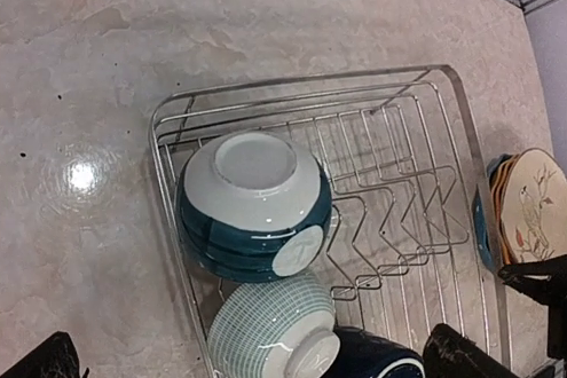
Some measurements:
Question: Would a gripper entering from the left border of the photo reach the dish rack at (393, 138) sooner than one entering from the right border?
(A) yes
(B) no
Answer: B

Question: Would the dish rack at (393, 138) mostly fit inside a crop of the image's left half?
(A) no
(B) yes
Answer: A

